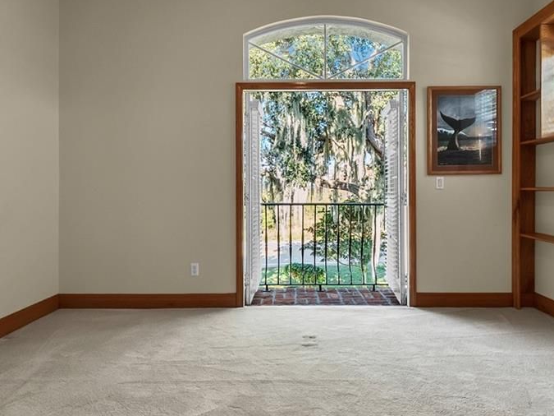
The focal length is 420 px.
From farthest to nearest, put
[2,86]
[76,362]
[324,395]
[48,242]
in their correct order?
[48,242] > [2,86] > [76,362] > [324,395]

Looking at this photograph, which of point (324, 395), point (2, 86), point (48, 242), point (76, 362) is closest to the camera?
point (324, 395)

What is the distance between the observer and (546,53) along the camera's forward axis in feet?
10.8

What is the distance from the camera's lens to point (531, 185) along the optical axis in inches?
142

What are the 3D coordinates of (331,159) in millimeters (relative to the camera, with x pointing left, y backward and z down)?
(-880, -6608, -778)

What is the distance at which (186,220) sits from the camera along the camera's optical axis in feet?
12.6

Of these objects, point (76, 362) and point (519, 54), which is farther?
point (519, 54)

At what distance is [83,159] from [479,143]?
3.57 m

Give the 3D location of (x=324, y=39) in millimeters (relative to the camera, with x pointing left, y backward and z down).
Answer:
(-442, -3810, -1551)

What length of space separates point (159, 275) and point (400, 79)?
280 centimetres

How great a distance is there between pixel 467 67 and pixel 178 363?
133 inches

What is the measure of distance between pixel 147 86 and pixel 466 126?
9.49ft

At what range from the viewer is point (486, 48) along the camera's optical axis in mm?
3656

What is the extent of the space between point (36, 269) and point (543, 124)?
4312mm

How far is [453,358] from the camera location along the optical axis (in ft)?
8.53

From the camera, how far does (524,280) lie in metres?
3.64

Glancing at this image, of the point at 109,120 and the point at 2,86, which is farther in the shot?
the point at 109,120

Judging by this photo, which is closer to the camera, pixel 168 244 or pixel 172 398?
pixel 172 398

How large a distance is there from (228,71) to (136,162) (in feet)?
3.79

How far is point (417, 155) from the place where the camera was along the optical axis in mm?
3730

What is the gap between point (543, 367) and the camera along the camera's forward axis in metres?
2.42

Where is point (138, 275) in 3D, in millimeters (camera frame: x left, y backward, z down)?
(1236, -3885, 596)

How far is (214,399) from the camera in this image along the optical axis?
2156mm
